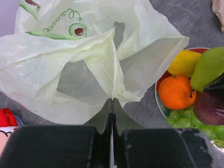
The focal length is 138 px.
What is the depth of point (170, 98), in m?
0.276
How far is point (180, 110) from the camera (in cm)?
28.4
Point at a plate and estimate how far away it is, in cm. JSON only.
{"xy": [156, 96], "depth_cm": 32.8}
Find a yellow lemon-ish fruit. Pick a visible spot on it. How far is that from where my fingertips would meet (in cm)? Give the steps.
Where the fingertips would meet: at (112, 101), depth ≈ 14.9 cm
Yellow lemon-ish fruit: at (184, 63), depth ≈ 29.2 cm
Forward = object depth - fingertip depth = 29.2 - 14.9 = 14.3 cm
Right of the fingertips ≈ 15.2 cm
Down from the fingertips ≈ -6.4 cm
Straight-line distance = √(forward² + right² + down²) = √(14.3² + 15.2² + (-6.4)²) = 21.8 cm
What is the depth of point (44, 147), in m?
0.032
